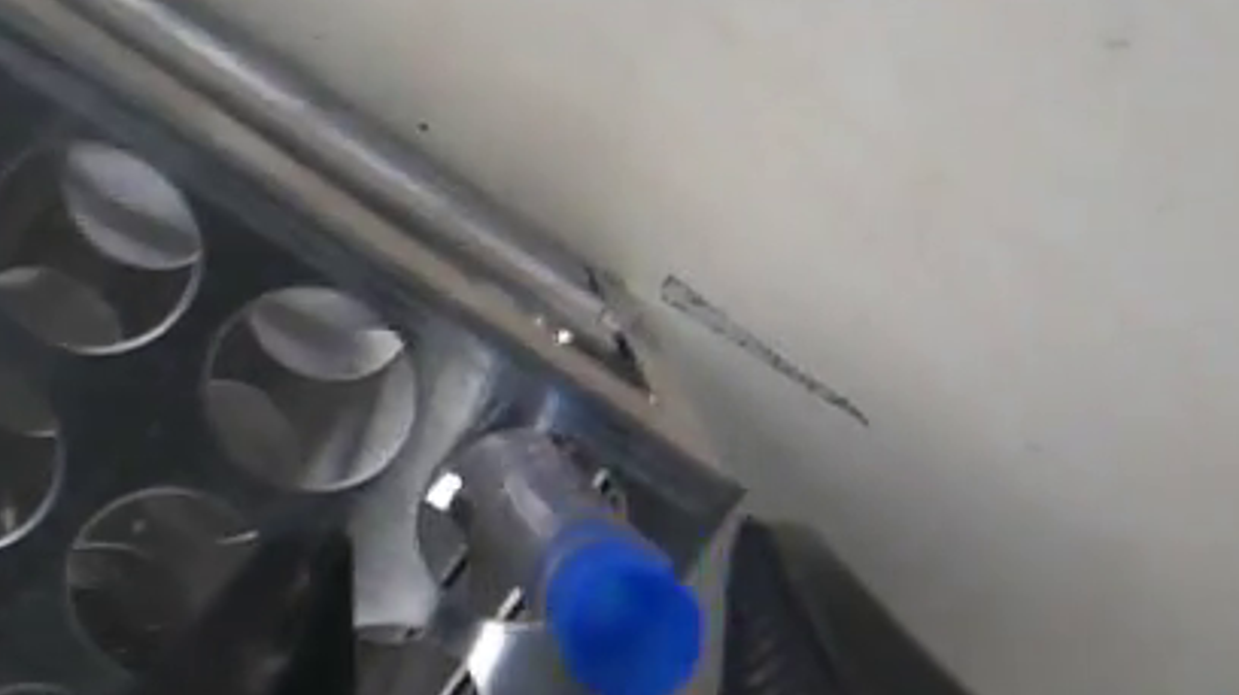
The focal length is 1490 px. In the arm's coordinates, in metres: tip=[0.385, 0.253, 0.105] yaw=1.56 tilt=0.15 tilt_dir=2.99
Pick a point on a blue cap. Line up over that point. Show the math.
Blue cap: pixel (630, 617)
Going straight down, the gripper lands at: (539, 586)
Error right in the image ≈ 0.007 m
Error up in the image ≈ 0.000 m
Image right, in the arm's axes = (cos(yaw), sin(yaw)) = (cos(1.56), sin(1.56)) = (0.011, 1.000)
Image up, in the arm's axes = (-sin(yaw), cos(yaw)) = (-1.000, 0.011)
Move = error right × image right + error up × image up = 0.007 × (0.011, 1.000) + 0.000 × (-1.000, 0.011) = (0.000, 0.007) m
Target = tip + move = (0.385, 0.253) + (0.000, 0.007) = (0.385, 0.260) m
Length of the move = √(0.000² + 0.007²) = 0.007 m
Already lined up (within 0.02 m)? 0.007 < 0.02, so yes
